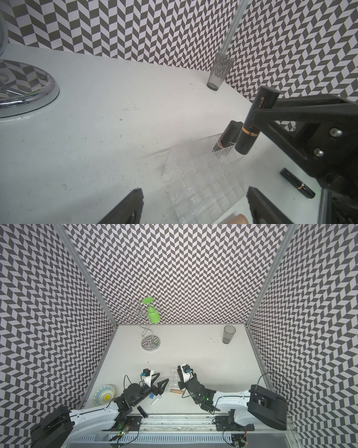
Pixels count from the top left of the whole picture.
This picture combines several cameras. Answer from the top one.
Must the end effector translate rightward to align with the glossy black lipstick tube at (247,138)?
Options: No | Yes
Yes
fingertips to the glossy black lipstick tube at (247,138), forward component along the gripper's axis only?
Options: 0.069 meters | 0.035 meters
0.069 meters
